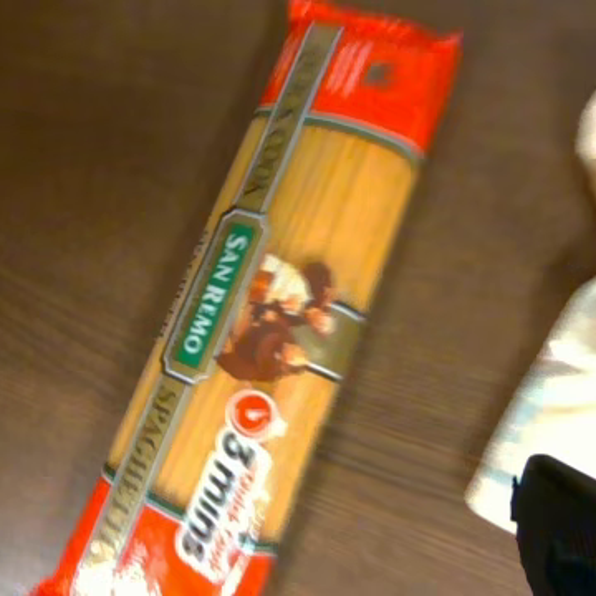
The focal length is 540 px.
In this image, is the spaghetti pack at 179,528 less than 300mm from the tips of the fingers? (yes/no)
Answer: yes
